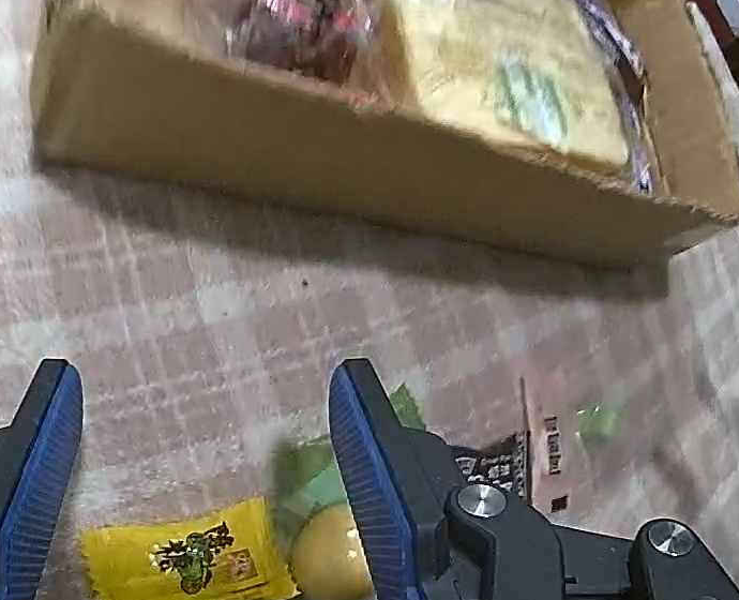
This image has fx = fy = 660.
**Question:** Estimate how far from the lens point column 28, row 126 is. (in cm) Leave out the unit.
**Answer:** 15.1

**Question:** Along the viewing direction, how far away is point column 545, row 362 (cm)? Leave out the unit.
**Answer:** 23.2

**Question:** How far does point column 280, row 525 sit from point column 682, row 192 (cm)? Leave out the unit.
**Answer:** 21.0

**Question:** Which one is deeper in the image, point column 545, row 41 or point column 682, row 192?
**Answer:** point column 682, row 192

